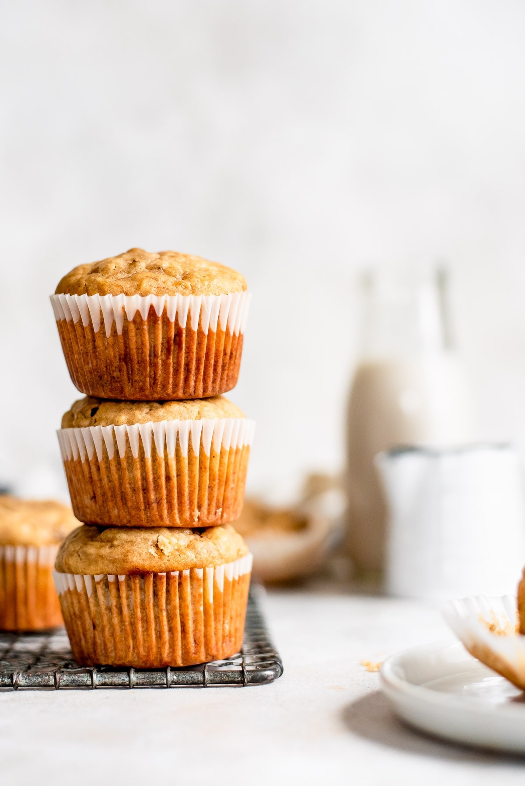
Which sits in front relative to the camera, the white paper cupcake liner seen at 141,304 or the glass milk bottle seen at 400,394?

the white paper cupcake liner

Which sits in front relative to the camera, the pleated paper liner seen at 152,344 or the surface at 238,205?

the pleated paper liner seen at 152,344

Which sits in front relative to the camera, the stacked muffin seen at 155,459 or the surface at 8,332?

the stacked muffin seen at 155,459

